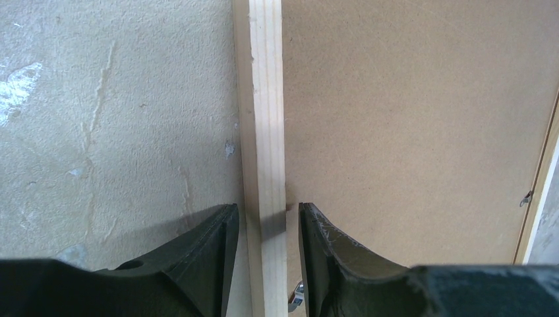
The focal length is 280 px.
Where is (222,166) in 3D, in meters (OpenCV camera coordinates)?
(-0.031, 0.003, 0.143)

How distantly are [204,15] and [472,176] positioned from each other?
0.817ft

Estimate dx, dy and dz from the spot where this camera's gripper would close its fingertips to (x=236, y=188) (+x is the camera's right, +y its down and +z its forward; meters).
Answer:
(-0.017, -0.011, 0.001)

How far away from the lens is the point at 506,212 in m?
0.300

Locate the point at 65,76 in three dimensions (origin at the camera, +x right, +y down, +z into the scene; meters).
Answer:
(-0.082, -0.032, 0.105)

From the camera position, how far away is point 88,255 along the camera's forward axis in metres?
0.124

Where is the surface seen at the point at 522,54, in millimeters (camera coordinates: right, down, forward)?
(199, -89, 234)

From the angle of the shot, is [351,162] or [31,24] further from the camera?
[351,162]

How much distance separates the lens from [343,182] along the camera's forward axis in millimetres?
176

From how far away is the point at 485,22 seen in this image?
0.655ft

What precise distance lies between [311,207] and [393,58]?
0.104 meters

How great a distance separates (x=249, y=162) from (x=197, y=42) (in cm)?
5.9

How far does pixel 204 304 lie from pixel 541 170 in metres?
0.384

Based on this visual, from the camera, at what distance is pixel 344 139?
16.7 cm

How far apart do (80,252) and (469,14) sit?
26.4 cm

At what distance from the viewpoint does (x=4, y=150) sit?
0.336ft

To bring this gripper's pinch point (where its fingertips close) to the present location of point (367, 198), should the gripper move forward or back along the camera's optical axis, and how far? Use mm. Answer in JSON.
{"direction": "forward", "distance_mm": 43}

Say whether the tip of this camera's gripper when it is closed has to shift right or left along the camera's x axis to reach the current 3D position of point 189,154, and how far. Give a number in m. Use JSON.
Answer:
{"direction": "left", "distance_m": 0.037}

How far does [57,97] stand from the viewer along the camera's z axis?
0.346 ft

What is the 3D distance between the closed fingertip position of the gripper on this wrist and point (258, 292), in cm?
5.2

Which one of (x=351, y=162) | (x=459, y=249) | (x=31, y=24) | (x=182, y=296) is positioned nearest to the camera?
(x=182, y=296)

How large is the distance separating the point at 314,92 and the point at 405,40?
0.228 ft

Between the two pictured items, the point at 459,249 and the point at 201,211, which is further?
the point at 459,249

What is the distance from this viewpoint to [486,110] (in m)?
0.230

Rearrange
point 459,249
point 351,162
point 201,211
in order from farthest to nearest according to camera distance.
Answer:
point 459,249
point 351,162
point 201,211

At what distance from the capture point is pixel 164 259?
0.075m

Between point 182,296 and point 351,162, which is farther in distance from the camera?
point 351,162
